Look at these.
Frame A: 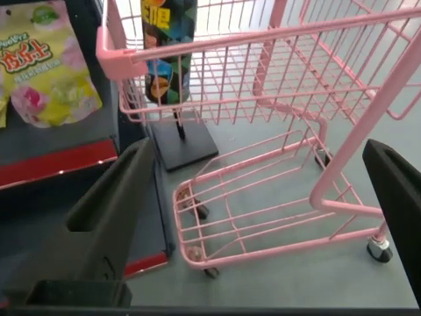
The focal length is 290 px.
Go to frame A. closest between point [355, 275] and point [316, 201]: point [316, 201]
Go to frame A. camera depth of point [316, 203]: 22 inches
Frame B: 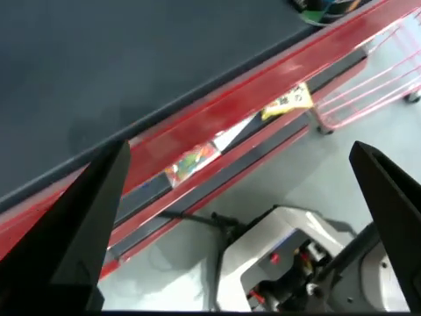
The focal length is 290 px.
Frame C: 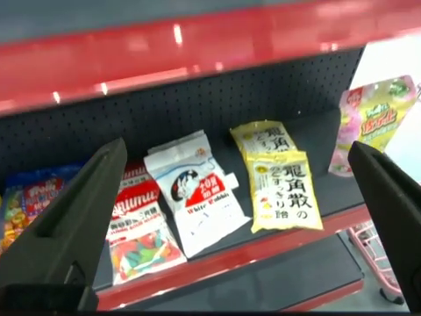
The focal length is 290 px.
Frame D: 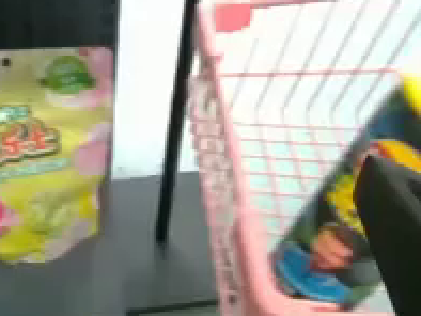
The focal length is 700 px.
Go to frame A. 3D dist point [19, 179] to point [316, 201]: 22 inches
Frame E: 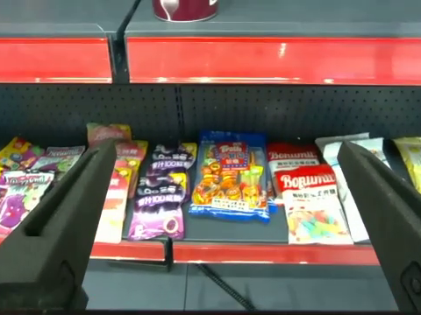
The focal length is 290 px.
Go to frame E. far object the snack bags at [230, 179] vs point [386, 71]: the snack bags at [230, 179]
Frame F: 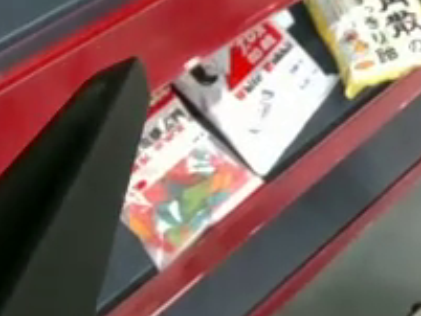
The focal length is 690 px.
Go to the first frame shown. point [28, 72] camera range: 20 inches
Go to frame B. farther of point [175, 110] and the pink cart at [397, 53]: the pink cart at [397, 53]
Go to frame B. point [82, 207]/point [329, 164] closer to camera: point [82, 207]
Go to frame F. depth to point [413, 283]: 48 inches
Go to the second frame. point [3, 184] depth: 7 inches
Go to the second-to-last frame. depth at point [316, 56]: 10 inches
